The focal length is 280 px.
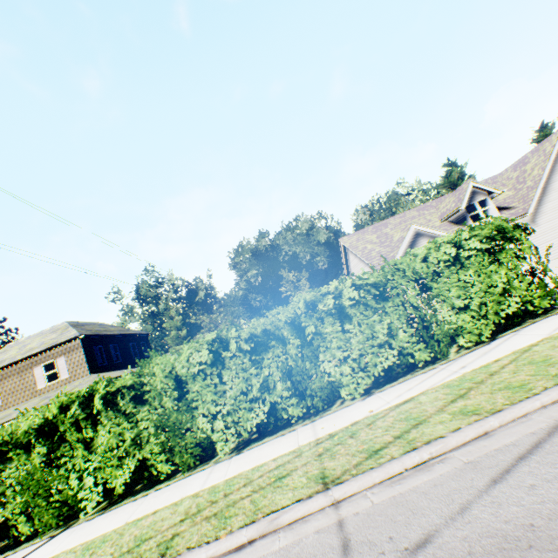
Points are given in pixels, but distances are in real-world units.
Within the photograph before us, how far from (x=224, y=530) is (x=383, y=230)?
2216 cm

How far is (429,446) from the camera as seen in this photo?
4156mm

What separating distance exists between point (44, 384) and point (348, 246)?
24708mm

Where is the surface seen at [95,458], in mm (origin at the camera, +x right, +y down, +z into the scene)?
(-4733, 4621, 7195)

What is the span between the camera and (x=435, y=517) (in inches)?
121

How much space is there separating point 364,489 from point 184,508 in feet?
12.1

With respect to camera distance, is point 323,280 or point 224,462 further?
point 323,280

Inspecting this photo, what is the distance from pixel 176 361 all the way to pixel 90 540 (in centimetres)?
388

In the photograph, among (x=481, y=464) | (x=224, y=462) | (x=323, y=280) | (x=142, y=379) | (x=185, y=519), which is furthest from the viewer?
(x=323, y=280)

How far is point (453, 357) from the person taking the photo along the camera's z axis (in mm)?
7543

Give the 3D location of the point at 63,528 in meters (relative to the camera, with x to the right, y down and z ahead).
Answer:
(-5.46, 6.32, 7.06)

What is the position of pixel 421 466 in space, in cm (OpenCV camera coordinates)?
(205, 269, 401)

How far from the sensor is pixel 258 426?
8195 millimetres

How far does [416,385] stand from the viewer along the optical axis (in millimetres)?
6684

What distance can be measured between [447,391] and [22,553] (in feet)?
34.4

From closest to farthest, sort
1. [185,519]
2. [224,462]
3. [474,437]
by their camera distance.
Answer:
[474,437]
[185,519]
[224,462]

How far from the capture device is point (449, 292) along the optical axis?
8.14 metres

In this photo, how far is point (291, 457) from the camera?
5.70 m

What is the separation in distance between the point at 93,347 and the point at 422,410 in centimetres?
2355

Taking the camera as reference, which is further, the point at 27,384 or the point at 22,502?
the point at 27,384

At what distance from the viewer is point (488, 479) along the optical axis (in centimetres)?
329

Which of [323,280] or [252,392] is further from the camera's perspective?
[323,280]

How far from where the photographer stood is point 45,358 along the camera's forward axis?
2031 centimetres
